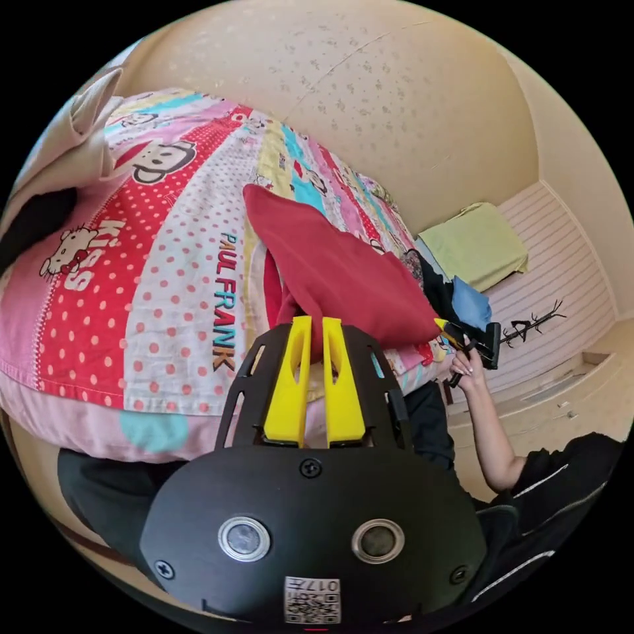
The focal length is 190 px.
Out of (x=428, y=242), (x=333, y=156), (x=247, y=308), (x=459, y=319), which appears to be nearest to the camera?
(x=247, y=308)

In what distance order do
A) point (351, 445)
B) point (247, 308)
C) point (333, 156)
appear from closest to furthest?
point (351, 445), point (247, 308), point (333, 156)

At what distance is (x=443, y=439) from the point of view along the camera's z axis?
0.403m

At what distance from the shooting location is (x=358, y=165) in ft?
4.156

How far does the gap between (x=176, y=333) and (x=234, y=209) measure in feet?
0.735

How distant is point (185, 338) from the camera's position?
14.2 centimetres

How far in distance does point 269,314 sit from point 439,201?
2.499 metres

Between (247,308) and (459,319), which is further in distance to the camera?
(459,319)

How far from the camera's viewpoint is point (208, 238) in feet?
0.647

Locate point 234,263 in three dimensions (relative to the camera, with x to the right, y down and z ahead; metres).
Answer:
(-0.104, -0.075, 0.209)

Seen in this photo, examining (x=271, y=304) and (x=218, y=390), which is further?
(x=271, y=304)

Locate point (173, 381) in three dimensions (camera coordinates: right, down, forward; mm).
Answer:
(-122, 48, 124)

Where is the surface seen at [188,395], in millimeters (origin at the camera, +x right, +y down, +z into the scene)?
(-112, 61, 130)

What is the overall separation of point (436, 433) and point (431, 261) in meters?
2.251

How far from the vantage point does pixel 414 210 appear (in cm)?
177.0

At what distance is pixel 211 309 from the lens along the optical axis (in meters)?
0.169

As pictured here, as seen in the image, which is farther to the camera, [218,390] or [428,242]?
[428,242]

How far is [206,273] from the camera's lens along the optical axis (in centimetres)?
18.0

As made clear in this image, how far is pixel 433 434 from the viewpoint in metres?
0.412

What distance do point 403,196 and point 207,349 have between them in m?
2.236

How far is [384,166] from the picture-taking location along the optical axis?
1.274 metres

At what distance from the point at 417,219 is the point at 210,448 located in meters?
2.608

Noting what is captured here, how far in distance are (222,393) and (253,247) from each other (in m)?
0.198
